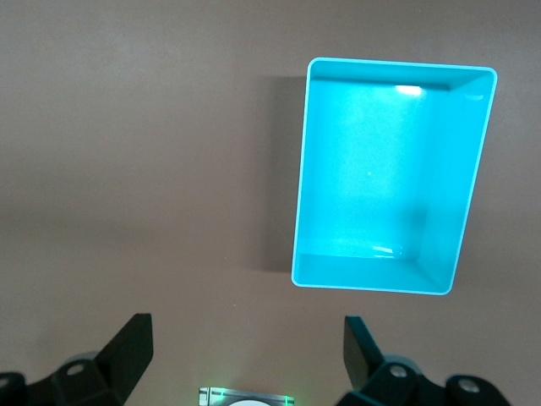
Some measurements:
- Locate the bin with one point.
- (385, 178)
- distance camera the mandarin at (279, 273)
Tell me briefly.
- The camera can't see the mandarin from here.
